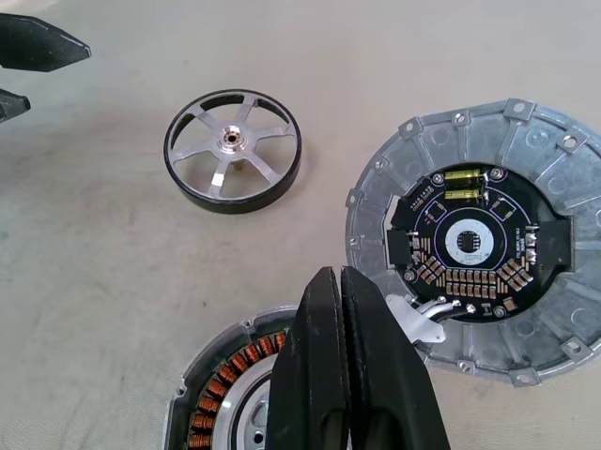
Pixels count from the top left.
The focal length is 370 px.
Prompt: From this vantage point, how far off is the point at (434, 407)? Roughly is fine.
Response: about 6 centimetres

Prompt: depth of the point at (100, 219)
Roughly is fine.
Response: about 22 centimetres

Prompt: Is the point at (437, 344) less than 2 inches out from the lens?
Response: no

